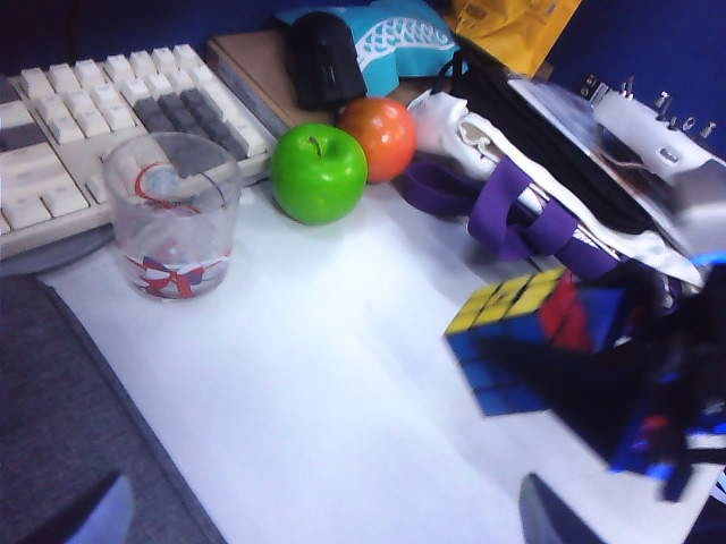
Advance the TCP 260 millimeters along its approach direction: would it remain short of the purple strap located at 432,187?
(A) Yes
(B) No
(A) Yes

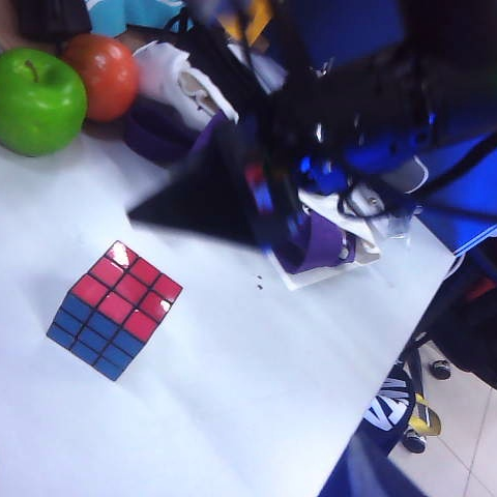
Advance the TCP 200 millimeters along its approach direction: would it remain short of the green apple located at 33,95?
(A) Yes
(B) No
(A) Yes

